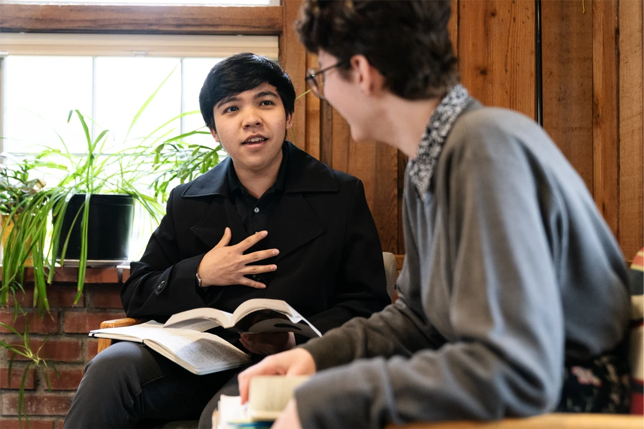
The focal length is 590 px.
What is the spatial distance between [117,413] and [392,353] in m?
0.72

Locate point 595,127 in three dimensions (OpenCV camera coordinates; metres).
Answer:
(1.02, -0.32, 2.18)

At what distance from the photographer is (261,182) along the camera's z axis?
6.14ft

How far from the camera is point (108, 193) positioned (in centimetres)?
211

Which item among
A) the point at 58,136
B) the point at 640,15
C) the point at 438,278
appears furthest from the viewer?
the point at 58,136

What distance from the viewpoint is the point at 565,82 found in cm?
227

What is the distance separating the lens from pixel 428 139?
89cm

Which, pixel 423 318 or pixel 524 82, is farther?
pixel 524 82

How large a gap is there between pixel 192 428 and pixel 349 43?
103 cm

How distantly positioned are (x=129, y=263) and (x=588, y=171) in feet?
5.82

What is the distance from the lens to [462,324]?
2.32ft

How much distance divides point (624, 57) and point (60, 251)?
6.70ft

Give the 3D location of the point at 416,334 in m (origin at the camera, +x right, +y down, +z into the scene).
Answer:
(0.18, 0.23, 1.13)

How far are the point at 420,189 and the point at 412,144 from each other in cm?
9

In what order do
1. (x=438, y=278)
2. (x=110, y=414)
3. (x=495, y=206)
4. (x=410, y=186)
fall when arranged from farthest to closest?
(x=110, y=414) → (x=410, y=186) → (x=438, y=278) → (x=495, y=206)

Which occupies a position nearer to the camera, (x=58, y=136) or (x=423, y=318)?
(x=423, y=318)

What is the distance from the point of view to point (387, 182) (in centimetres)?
229

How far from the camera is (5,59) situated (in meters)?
2.42

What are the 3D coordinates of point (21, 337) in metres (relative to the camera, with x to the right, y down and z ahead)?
(-1.08, 0.44, 2.11)

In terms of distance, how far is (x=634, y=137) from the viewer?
185 centimetres

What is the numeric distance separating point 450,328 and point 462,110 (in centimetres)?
34

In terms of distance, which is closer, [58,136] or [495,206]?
[495,206]

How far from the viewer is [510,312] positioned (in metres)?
0.68
